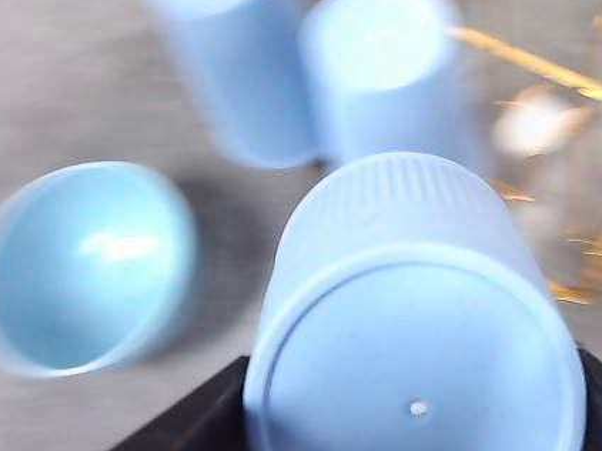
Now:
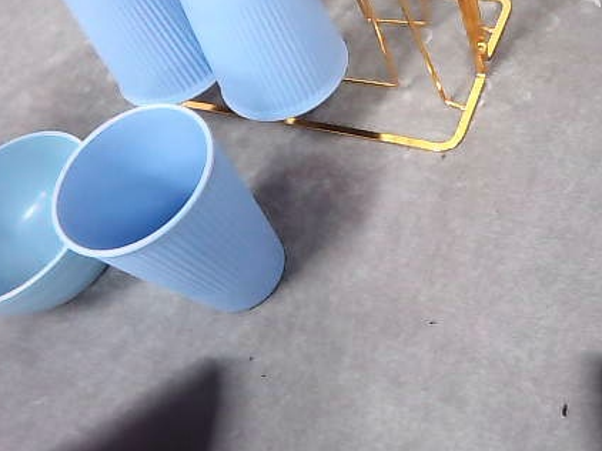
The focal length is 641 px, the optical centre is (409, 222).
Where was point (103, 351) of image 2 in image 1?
hidden
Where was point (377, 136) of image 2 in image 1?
hidden
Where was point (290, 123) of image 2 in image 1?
hidden
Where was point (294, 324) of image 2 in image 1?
out of view
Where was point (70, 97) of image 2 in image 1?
[154, 87]
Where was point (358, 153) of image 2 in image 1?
hidden
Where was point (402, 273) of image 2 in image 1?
hidden
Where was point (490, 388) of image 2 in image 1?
out of view
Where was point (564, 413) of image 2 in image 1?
out of view
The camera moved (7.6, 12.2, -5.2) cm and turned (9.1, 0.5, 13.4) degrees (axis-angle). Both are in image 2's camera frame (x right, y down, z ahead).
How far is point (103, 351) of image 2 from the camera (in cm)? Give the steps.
Match in image 1: hidden, so can't triangulate
Depth by eye: about 39.1 cm
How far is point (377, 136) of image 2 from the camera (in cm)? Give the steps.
Match in image 1: hidden, so can't triangulate
Depth by eye: about 41.5 cm
